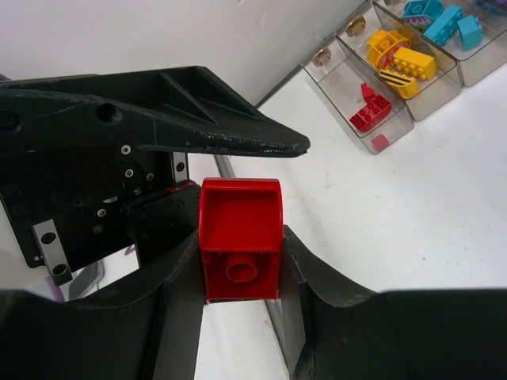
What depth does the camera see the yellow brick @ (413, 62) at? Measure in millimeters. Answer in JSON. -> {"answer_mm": 471}
